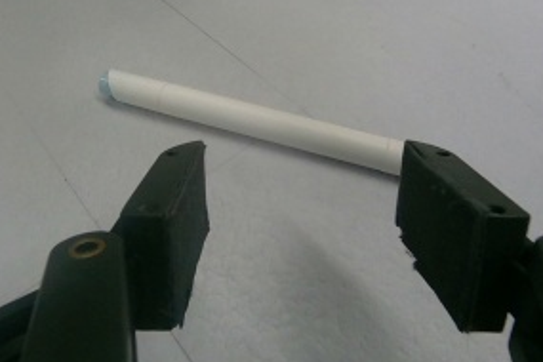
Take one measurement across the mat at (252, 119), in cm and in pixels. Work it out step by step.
True size ≈ 1.3 cm
Endpoints: (248, 137), (256, 105)
Size in pixels = √((256 − 248)² + (137 − 105)²) = 33 px
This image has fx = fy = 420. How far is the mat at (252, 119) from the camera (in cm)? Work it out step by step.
Distance from the camera = focal length × true size ÷ size in pixels = 420 × 1.3 ÷ 33 = 16.5 cm
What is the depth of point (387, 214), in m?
0.15
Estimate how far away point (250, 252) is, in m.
0.14
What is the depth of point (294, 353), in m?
0.12
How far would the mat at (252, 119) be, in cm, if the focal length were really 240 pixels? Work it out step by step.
Distance from the camera = focal length × true size ÷ size in pixels = 240 × 1.3 ÷ 33 = 9.5 cm
